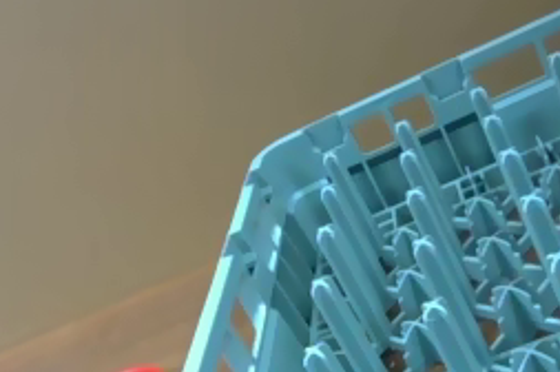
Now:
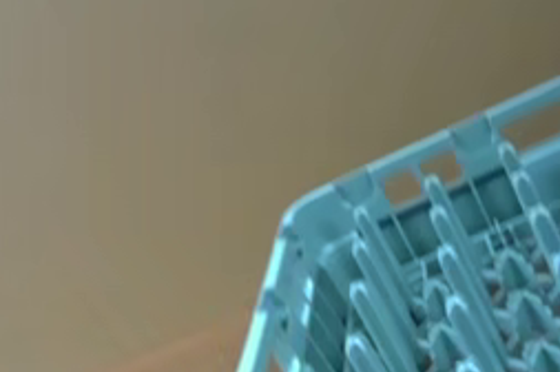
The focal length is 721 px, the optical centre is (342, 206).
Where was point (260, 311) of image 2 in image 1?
[225, 255]
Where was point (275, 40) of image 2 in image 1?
out of view
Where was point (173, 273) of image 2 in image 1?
[141, 221]
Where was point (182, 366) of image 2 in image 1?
[150, 315]
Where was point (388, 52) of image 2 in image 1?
out of view
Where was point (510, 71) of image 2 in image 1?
[484, 16]
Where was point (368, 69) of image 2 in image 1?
[339, 12]
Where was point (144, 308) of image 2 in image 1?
[112, 257]
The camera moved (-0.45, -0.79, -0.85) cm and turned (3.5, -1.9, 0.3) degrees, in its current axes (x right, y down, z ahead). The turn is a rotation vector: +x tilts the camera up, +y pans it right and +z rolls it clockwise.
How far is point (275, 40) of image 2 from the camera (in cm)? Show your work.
Match in image 1: out of view, so can't triangulate
Depth by eye: about 58.1 cm
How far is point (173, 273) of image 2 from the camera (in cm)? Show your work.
Match in image 1: (141, 221)
Lens distortion: small
Corrected for the turn = (141, 221) rotated by (-3.5, 1.9, -0.3) degrees = (166, 266)
Disparity in x = 166 - 173 = -7 px, too small to triangulate
Depth by eye: about 66.8 cm
